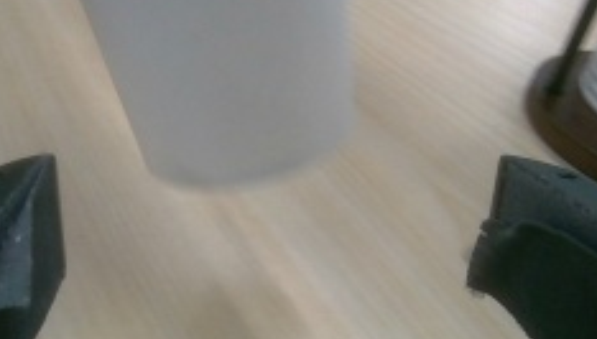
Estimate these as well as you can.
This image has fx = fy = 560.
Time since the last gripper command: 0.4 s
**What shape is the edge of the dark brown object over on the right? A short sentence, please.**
Its edge is curved, like part of a circle.

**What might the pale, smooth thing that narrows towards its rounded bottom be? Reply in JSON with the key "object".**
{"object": "cup"}

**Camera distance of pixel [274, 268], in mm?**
182

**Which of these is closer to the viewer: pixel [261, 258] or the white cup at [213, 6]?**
white cup at [213, 6]

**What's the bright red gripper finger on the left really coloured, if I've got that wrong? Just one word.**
Black

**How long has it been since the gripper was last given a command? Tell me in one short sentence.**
It has been 0.4 s since the last gripper command.

